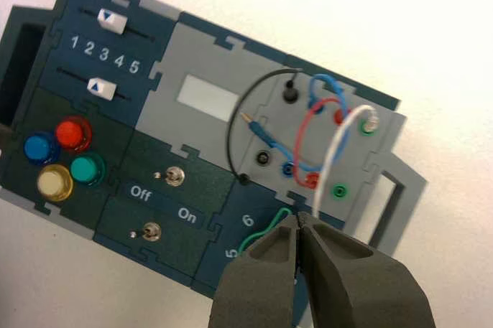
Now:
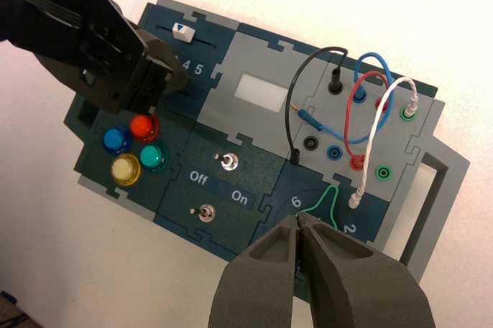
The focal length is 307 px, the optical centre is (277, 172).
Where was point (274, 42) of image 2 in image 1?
[221, 38]
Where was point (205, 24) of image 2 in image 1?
[139, 10]
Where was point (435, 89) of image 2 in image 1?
[395, 100]
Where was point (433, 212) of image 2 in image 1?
[388, 233]
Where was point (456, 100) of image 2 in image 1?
[419, 101]
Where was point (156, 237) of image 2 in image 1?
hidden
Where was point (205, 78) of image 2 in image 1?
[142, 78]
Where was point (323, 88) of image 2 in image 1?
[277, 94]
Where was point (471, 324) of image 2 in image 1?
hidden
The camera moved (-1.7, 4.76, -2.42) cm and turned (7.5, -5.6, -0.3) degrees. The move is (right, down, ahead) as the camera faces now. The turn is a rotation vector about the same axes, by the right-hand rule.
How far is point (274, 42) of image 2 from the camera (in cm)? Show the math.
Match in image 1: (221, 38)
Lens distortion: small
Corrected for the turn = (221, 38) rotated by (-7.5, 5.6, 0.3) degrees = (254, 85)
Parallax in y = 85 - 42 = 43 px
Pixels from centre = 85 - 172 = -87 px
Depth = (focal length * move down - pixels from centre * move ahead) / parallax = (307 * 4.76 - (-87) * (-2.42)) / 43 = (1461.32 - 210.54) / 43 = 1250.78 / 43 = 29.1 cm
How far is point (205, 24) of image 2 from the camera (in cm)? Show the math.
Match in image 1: (139, 10)
Lens distortion: small
Corrected for the turn = (139, 10) rotated by (-7.5, 5.6, 0.3) degrees = (181, 62)
Parallax in y = 62 - 24 = 38 px
Pixels from centre = 62 - 172 = -110 px
Depth = (focal length * move down - pixels from centre * move ahead) / parallax = (307 * 4.76 - (-110) * (-2.42)) / 38 = (1461.32 - 266.2) / 38 = 1195.12 / 38 = 31.5 cm
